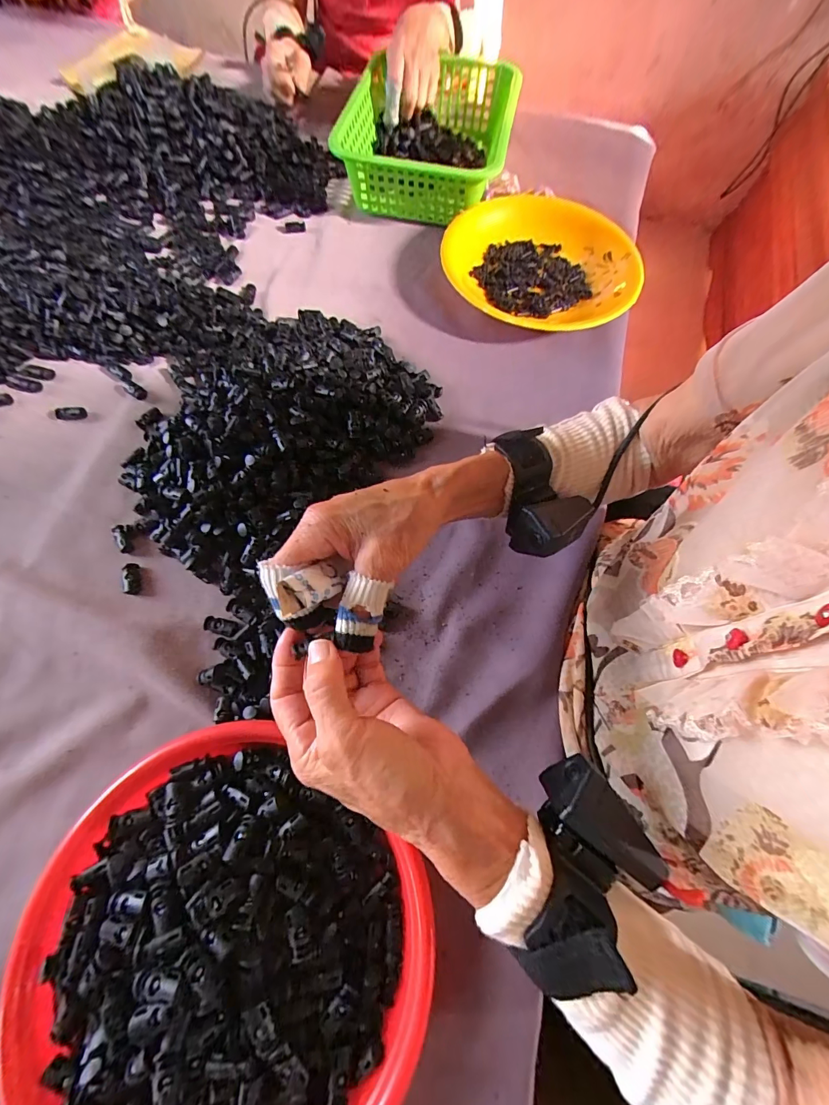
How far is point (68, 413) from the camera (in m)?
0.418
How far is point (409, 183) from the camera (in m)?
0.532
